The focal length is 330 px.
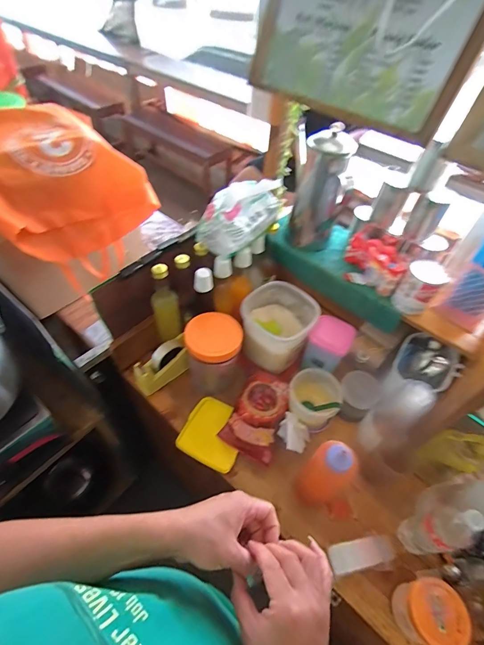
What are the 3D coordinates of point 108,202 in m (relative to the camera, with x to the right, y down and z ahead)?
(-0.388, -0.348, 0.952)

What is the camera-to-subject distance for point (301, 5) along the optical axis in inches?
20.68

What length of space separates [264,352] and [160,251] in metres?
0.349

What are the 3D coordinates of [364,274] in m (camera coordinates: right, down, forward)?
(0.295, -0.116, 0.789)

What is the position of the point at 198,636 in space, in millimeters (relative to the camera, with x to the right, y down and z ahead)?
(-42, 305, 318)

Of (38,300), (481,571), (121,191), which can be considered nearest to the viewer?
(481,571)

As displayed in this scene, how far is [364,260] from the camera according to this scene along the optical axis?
77.5 cm

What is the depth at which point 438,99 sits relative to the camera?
456mm

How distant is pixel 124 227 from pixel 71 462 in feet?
3.150

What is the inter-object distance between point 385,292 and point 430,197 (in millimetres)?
214

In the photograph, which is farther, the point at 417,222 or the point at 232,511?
the point at 417,222

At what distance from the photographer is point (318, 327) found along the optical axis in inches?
31.98

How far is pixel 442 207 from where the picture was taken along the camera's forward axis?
2.247 ft

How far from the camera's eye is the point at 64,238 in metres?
0.929

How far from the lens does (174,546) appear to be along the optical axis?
1.163 ft

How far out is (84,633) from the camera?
0.824 ft

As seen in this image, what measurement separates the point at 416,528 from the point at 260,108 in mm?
991

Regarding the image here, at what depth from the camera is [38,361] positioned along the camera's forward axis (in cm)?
110.6

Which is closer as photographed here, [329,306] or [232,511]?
[232,511]

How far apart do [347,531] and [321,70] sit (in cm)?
83.1

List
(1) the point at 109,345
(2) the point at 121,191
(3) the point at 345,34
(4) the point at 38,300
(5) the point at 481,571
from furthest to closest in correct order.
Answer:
(4) the point at 38,300 → (2) the point at 121,191 → (1) the point at 109,345 → (5) the point at 481,571 → (3) the point at 345,34

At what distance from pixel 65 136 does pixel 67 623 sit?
100.2 cm

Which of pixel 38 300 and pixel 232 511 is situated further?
pixel 38 300
